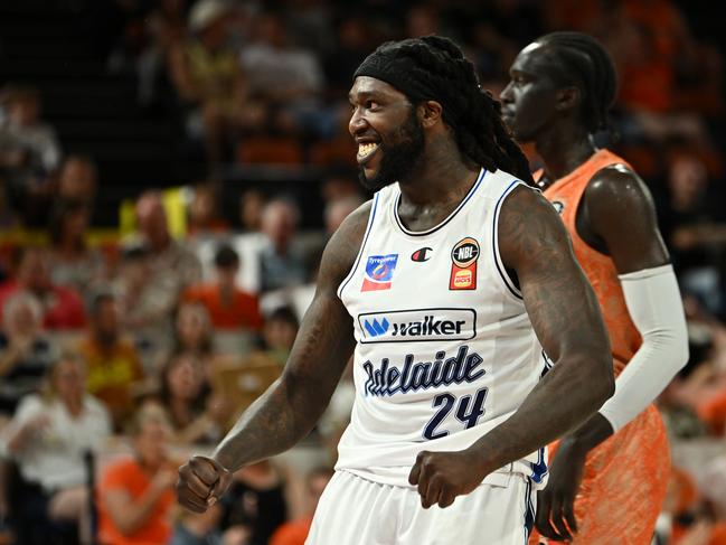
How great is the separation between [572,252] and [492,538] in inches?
27.9

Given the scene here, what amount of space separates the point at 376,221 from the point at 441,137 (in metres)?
0.36

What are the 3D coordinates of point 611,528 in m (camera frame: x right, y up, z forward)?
(0.72, -0.75, 8.02)

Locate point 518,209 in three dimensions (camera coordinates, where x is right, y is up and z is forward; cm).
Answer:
(38, 15, 668)

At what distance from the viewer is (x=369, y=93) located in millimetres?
6848

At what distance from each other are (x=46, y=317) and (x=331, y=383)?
42.1ft

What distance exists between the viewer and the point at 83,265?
71.1 ft

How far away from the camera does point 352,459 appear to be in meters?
6.82

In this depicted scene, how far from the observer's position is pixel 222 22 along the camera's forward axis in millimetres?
27219

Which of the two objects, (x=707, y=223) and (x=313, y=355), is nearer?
(x=313, y=355)

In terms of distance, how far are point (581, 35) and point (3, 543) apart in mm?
8027

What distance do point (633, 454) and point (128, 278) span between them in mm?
12990

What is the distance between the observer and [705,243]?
2495 centimetres

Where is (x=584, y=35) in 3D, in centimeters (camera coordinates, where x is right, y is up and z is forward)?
(72, 77, 890)

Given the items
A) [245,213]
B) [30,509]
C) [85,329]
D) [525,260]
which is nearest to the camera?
[525,260]

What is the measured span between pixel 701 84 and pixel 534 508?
1027 inches

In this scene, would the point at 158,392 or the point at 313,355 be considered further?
the point at 158,392

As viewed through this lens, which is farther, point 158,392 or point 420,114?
point 158,392

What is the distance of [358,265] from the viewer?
7098mm

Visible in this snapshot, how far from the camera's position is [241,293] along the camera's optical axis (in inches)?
821

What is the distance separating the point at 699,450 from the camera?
715 inches

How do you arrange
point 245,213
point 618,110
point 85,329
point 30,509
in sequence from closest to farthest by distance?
point 30,509, point 85,329, point 245,213, point 618,110

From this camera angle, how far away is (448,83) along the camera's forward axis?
22.9 feet
